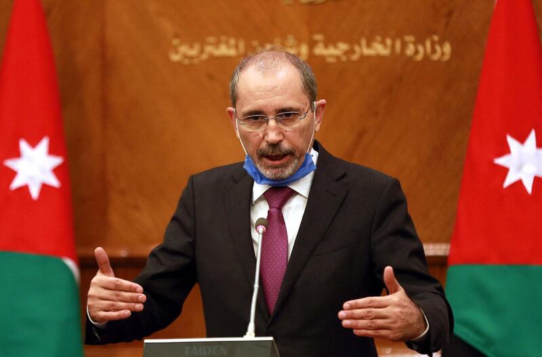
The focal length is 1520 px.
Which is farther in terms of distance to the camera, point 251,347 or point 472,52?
point 472,52

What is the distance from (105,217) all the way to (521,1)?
2286 millimetres

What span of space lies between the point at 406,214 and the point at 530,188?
1.52m

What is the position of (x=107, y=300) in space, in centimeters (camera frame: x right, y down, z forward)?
(-44, 33, 413)

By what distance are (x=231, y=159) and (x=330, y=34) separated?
76 centimetres

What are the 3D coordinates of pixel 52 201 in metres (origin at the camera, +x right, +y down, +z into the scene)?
(-0.90, 0.09, 6.28)

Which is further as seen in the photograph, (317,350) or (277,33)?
(277,33)

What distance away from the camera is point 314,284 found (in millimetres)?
4504

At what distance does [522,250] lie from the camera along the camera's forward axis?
6.05 m

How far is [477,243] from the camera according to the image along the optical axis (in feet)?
20.2

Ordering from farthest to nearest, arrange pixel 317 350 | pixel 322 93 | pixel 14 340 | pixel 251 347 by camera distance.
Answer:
pixel 322 93 > pixel 14 340 > pixel 317 350 > pixel 251 347

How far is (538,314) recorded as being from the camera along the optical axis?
6.00 metres

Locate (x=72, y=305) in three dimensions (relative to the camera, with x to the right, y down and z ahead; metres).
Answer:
(-0.80, 0.51, 6.17)

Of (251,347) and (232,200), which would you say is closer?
(251,347)

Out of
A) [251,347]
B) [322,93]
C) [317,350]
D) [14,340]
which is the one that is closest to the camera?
[251,347]

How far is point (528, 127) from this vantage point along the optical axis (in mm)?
6172

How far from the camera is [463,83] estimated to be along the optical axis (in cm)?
723

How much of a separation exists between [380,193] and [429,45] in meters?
2.62

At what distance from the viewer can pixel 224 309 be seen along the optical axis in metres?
4.63

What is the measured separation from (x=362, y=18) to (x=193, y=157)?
104 cm

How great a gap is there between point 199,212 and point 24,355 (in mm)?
1498

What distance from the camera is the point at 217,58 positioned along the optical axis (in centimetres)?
724

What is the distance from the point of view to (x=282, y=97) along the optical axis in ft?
15.1
